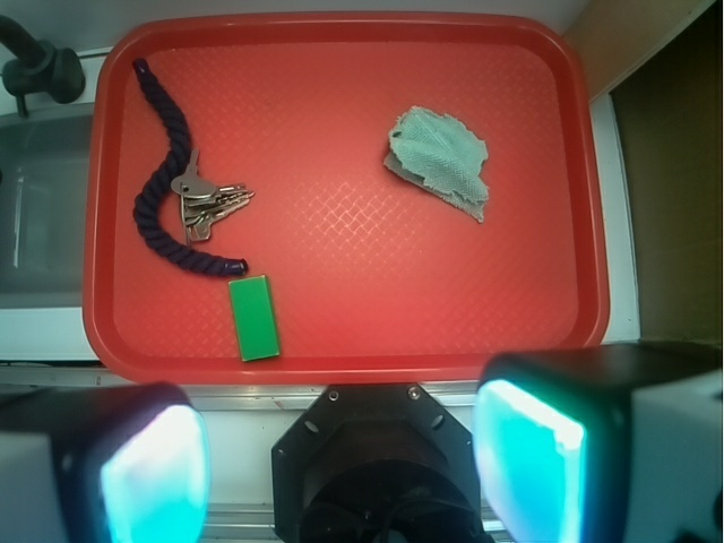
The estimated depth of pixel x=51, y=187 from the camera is 32 centimetres.
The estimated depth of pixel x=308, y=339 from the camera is 30 centimetres.
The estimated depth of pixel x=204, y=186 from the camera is 31 centimetres.
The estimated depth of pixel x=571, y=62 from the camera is 32 centimetres.
